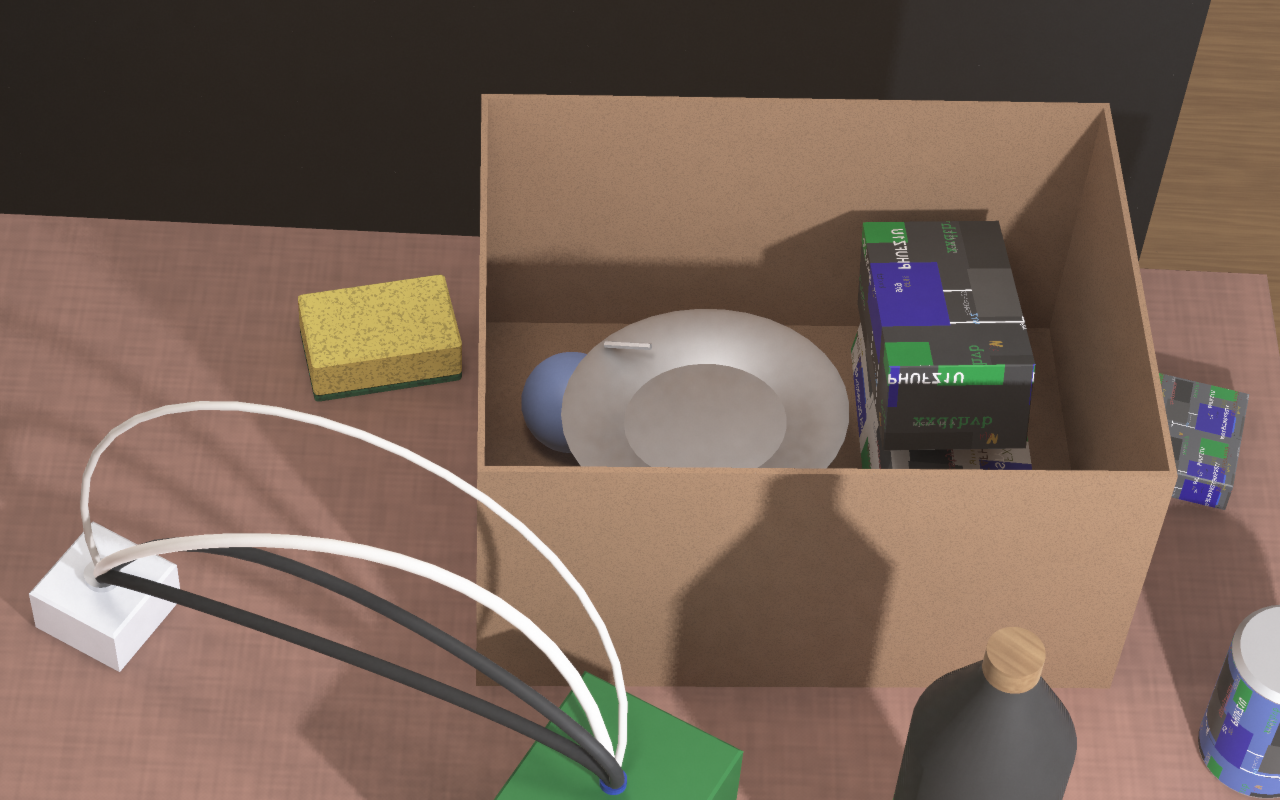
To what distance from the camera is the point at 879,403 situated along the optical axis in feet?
5.853

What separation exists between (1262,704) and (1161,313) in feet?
1.316

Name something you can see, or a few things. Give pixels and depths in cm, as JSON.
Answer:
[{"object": "box", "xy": [944, 336], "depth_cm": 175.8}]

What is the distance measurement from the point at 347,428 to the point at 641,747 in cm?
25.3

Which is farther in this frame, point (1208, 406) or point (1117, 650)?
point (1208, 406)

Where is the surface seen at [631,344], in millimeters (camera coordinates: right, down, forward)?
(-5, -36, 1836)

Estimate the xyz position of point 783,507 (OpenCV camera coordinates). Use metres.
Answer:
(0.083, 0.062, 1.639)

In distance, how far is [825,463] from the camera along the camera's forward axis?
5.802 feet

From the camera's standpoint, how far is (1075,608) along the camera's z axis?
172.7 cm

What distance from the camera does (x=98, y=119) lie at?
243.3 centimetres

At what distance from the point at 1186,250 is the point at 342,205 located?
3.382 ft

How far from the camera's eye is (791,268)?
1.924 m

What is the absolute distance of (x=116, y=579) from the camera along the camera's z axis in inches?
67.30

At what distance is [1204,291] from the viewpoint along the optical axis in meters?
2.013

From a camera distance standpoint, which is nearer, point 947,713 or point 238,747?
point 947,713

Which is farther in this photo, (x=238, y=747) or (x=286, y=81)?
(x=286, y=81)

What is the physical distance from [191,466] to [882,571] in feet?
1.572

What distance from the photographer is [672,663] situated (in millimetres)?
1762
